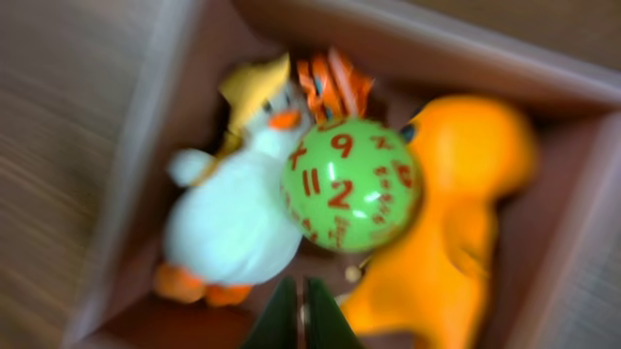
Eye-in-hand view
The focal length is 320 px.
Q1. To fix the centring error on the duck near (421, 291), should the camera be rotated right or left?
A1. right

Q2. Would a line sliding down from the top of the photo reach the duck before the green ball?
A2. no

